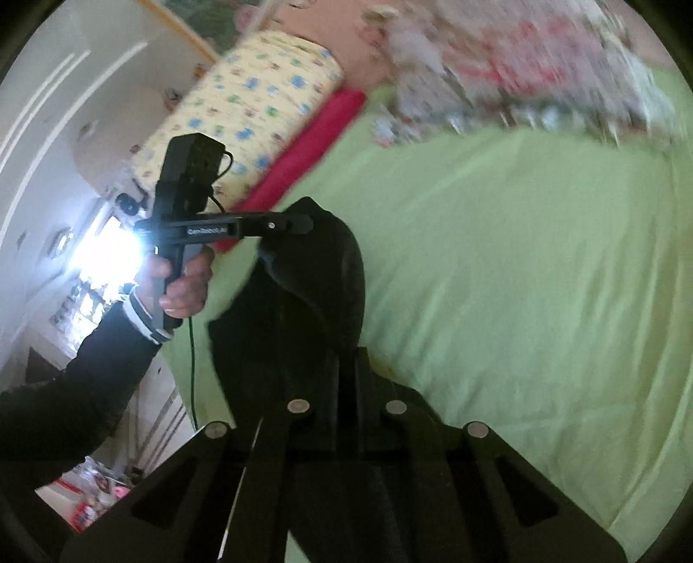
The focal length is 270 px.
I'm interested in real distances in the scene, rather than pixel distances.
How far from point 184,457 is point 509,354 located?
0.166 meters

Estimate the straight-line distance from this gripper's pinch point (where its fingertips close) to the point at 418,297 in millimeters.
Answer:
92

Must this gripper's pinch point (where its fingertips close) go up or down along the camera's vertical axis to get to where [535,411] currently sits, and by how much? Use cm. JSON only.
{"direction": "down", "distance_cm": 3.4}

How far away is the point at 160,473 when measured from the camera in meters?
0.044

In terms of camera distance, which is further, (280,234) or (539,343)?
(280,234)

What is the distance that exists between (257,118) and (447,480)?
0.584m

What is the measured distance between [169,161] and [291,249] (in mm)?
146

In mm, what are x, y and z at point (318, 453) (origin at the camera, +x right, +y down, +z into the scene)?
(-7, 48, 65)

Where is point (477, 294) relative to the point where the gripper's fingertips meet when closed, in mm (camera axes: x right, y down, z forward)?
(91, -30, 39)

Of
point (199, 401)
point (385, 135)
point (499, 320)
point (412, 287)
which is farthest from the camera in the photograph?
point (385, 135)

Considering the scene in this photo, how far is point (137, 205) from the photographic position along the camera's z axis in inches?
80.93

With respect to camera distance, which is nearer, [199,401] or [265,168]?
[199,401]

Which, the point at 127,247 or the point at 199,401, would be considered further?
the point at 127,247

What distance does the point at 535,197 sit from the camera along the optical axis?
6.59 inches

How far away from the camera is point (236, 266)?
432mm

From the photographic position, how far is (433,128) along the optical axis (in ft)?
0.990

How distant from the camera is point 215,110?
0.427 metres

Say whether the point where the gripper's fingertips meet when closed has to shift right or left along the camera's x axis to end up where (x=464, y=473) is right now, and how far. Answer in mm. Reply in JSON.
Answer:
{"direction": "right", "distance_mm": 33}

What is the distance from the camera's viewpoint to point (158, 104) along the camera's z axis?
5.911ft

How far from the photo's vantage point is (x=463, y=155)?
24.1 centimetres

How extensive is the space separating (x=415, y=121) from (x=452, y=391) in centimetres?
36.7

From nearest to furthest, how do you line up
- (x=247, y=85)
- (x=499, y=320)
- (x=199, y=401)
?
(x=499, y=320)
(x=199, y=401)
(x=247, y=85)

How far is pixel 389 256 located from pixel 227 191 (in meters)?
0.372

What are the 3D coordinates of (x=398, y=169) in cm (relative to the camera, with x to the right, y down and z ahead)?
(6.6, -14.2, 30.2)

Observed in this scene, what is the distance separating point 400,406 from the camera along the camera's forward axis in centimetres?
7.9

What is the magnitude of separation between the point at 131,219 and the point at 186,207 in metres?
2.915

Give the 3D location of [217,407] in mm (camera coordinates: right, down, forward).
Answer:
(-153, 147, 269)
